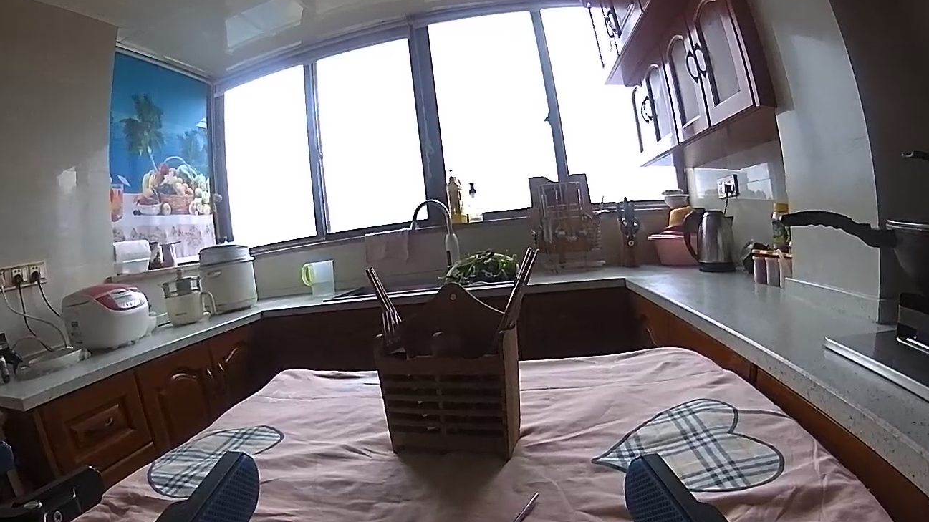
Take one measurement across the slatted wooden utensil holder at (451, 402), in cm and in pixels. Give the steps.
Real span ≈ 18.8 cm
Edge pixels: (444, 286), (449, 450)
Span in the image = √((449 - 444)² + (450 - 286)²) = 164 px
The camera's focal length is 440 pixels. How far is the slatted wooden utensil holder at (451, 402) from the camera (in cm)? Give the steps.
Depth = focal length × real span / span in the image = 440 × 18.8 / 164 = 50.4 cm
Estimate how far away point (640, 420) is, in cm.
48.7
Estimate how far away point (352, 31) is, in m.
2.101
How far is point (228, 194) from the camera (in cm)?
246.8
